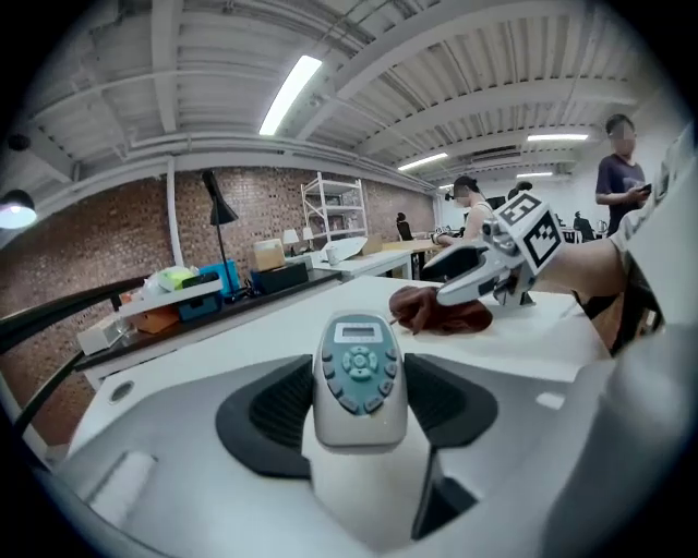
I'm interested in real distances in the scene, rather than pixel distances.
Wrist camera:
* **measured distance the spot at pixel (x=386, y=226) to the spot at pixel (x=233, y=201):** 372 cm
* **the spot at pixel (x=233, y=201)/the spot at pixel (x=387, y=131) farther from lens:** the spot at pixel (x=387, y=131)
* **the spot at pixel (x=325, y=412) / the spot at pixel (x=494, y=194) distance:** 693 cm
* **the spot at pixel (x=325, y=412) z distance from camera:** 7 cm
